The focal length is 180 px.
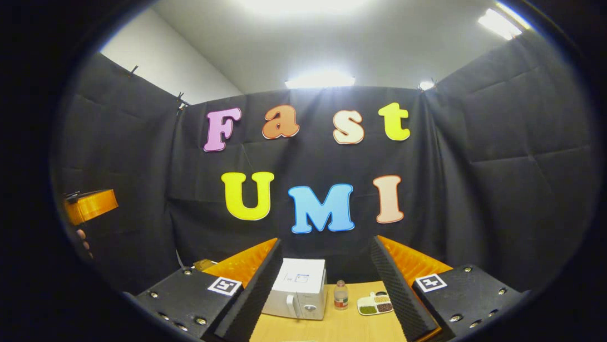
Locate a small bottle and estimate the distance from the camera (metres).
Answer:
[341, 294], 0.527 metres

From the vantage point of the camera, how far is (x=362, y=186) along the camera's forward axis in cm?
87.9

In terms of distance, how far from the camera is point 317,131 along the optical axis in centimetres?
98.1

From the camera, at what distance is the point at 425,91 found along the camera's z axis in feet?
3.03

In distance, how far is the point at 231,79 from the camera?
2.43m

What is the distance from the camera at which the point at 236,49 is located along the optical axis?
170.0 centimetres

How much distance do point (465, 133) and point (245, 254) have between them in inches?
40.38

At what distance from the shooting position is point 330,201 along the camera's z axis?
2.899 feet

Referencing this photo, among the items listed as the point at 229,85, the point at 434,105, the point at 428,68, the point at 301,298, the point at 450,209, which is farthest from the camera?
the point at 229,85

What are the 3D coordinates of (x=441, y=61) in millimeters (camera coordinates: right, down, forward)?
(1853, -1742, 1413)

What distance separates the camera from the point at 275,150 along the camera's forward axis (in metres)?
0.98

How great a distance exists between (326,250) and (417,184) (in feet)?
2.11

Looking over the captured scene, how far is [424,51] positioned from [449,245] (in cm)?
247.9

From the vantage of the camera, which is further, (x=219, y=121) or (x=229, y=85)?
(x=229, y=85)

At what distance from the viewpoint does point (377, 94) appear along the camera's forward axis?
1.01 m

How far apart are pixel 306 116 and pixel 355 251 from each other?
2.966 ft

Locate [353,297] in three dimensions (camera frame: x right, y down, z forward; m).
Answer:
(0.214, 0.698, 0.625)

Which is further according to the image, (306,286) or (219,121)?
(219,121)
